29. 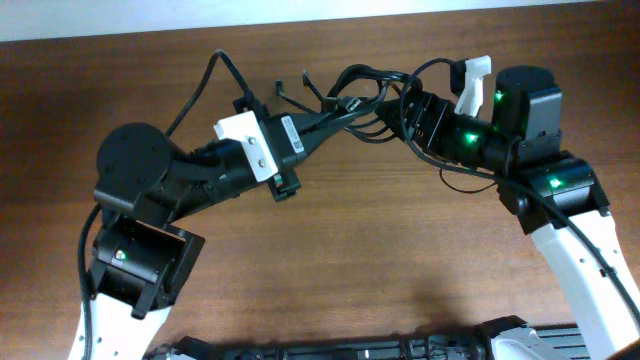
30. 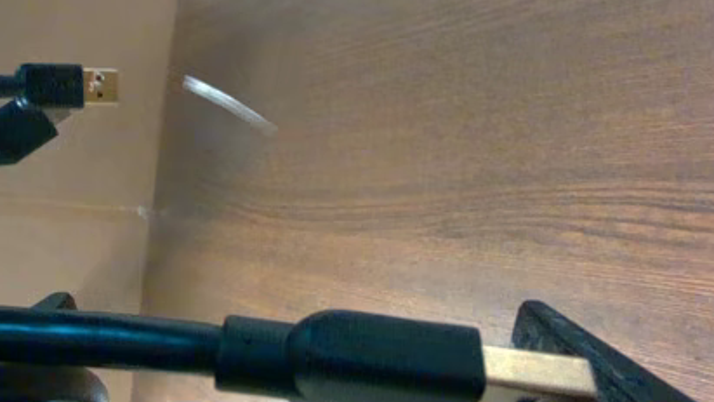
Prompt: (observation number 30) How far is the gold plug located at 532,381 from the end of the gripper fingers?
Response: 36 millimeters

